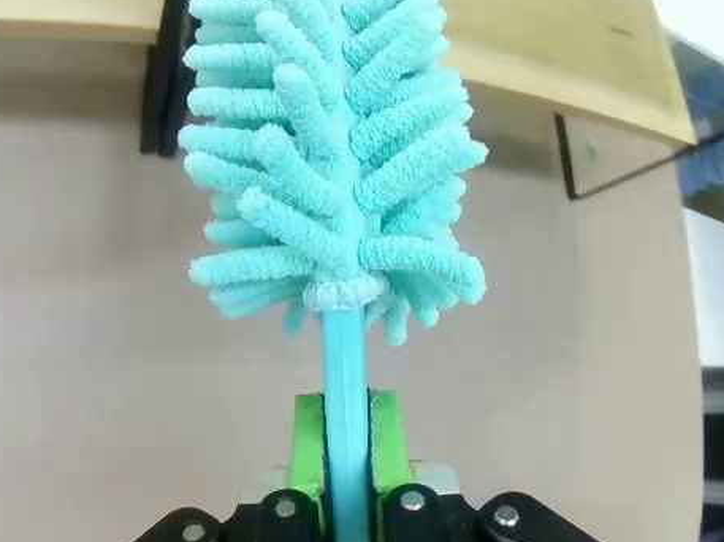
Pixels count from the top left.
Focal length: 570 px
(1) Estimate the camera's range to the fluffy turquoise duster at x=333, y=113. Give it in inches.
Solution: ~4.9 in
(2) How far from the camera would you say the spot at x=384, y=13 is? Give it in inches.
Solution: ~5.0 in
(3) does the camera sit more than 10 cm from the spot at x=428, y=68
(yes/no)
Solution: Yes
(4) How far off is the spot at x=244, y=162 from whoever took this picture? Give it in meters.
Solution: ~0.126 m
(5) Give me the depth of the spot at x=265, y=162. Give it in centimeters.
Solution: ~11.8 cm
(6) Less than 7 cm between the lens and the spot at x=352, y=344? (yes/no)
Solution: No
